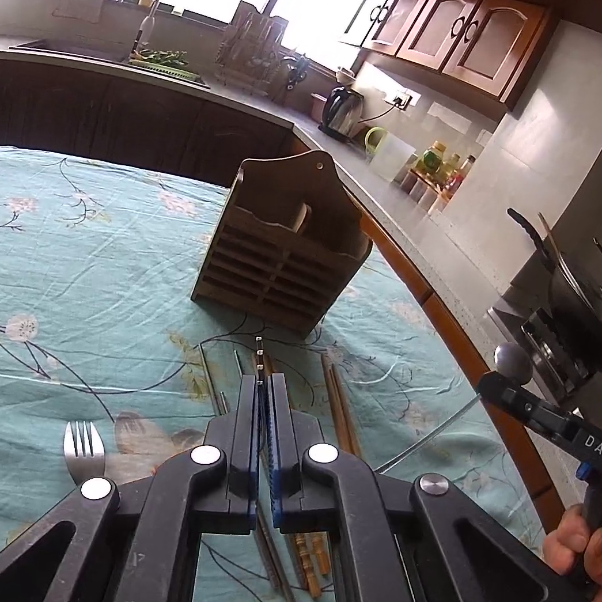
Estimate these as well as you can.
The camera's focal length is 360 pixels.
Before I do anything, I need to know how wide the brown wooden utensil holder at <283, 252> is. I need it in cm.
15.6
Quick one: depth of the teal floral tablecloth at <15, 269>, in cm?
31.4
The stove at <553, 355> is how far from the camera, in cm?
64.4
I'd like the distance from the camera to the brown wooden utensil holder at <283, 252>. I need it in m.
0.369
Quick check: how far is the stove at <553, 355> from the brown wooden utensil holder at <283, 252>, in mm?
765
